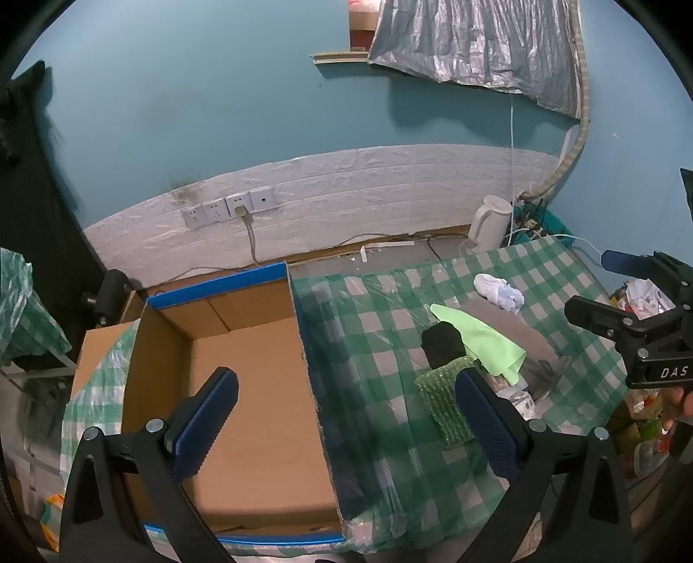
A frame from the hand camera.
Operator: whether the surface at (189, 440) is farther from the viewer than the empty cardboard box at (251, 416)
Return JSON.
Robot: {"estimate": false}
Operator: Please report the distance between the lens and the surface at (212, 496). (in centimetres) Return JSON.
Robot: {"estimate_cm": 22.8}
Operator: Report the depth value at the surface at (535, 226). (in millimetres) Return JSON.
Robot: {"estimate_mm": 981}
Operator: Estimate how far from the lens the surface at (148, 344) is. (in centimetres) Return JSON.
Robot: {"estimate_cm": 28.8}
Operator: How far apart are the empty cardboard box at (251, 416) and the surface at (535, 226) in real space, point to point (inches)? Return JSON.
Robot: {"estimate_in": 51.4}
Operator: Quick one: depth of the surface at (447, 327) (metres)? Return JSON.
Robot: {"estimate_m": 0.341}
